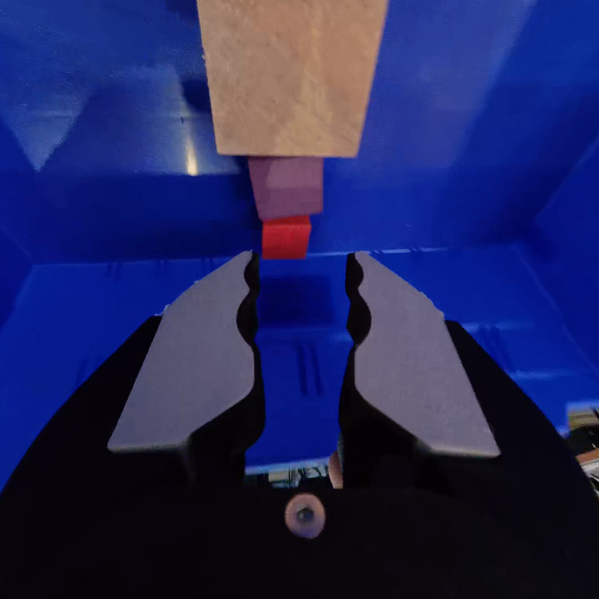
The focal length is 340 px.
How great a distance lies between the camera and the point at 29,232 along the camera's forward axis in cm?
15.1

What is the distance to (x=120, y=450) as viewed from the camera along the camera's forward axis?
0.063 m

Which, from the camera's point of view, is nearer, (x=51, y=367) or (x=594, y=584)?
(x=594, y=584)

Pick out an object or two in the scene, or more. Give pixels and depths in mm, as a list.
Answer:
- blue bin (31, 186): 134 mm

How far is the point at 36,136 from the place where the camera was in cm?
11.9

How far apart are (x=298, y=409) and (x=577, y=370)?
13.3 centimetres

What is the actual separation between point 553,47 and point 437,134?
0.044 metres

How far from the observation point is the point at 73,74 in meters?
0.105

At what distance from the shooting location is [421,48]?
10.8 cm

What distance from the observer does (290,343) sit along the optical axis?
15.8 centimetres

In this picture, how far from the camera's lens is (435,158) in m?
0.144

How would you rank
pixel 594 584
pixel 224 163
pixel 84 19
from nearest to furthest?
pixel 594 584, pixel 84 19, pixel 224 163

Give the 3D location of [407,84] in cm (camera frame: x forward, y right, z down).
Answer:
(11.7, 3.9, -7.7)

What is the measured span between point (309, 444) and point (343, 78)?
12.5 centimetres

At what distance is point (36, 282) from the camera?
164 mm

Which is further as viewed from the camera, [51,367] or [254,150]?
[51,367]

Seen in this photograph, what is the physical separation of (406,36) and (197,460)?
0.438 ft

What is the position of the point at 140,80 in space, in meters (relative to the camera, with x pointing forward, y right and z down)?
(0.108, -0.052, -0.072)
